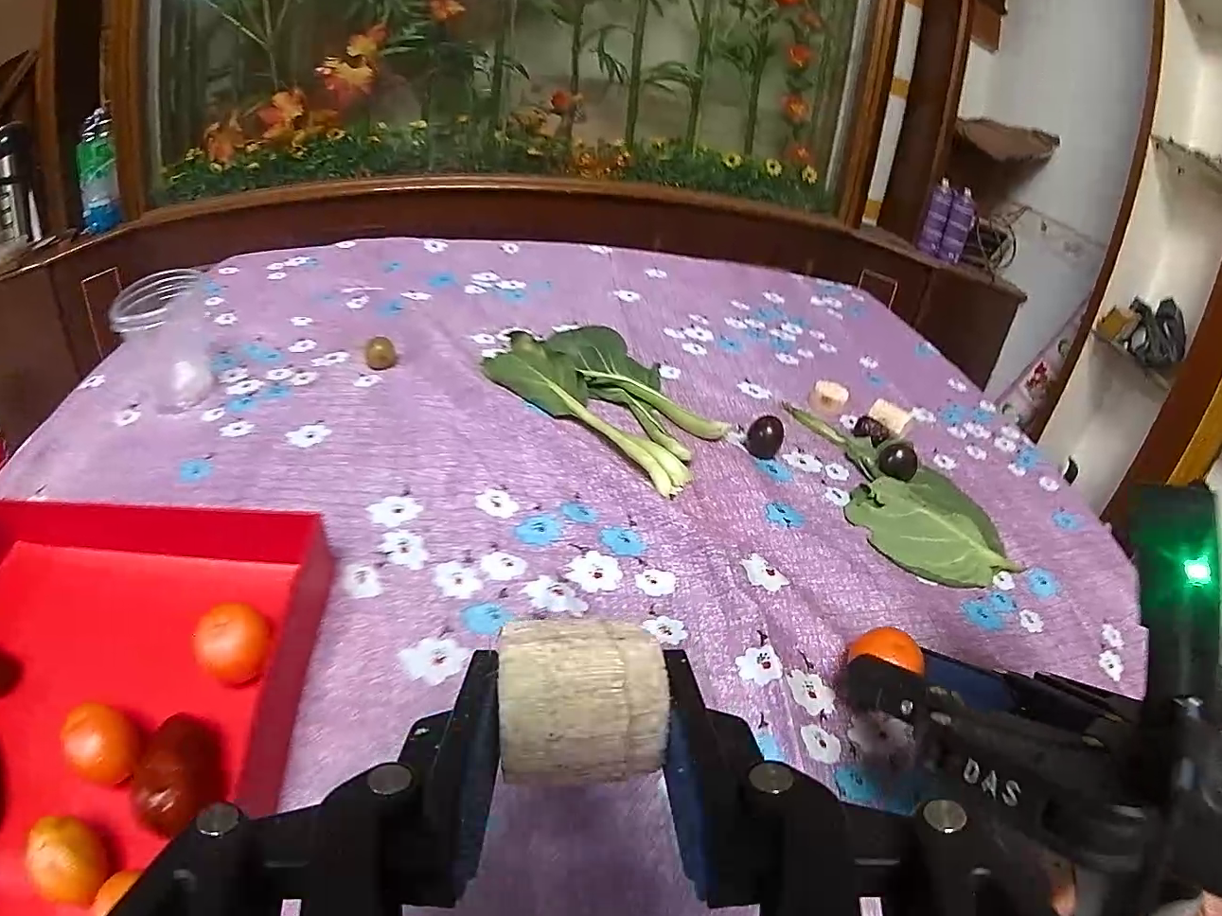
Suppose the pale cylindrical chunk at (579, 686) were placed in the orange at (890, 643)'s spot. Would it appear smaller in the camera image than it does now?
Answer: yes
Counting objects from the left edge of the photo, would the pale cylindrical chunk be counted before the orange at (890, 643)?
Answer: yes
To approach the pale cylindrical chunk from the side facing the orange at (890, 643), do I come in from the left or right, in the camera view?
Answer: right
